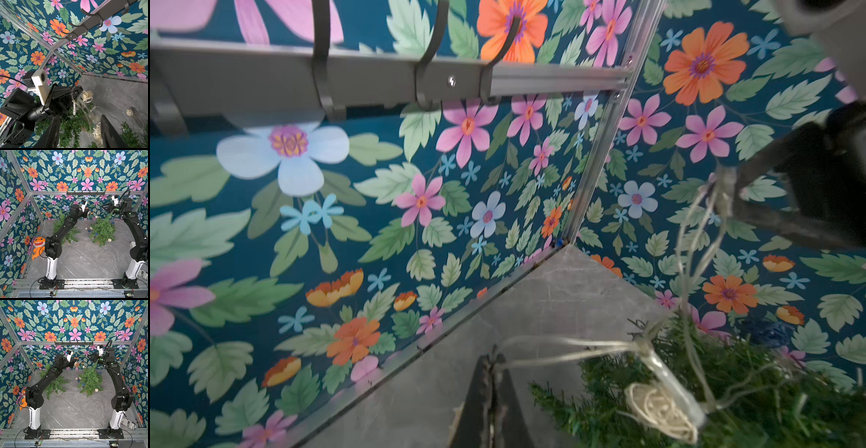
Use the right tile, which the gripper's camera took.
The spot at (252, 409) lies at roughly 29.9 cm from the camera.
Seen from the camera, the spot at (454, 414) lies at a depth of 37.3 cm.
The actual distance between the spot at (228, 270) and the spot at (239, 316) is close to 5.4 cm.
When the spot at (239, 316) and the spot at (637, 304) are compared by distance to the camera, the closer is the spot at (239, 316).
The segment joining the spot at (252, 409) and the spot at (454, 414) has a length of 25.0 cm.
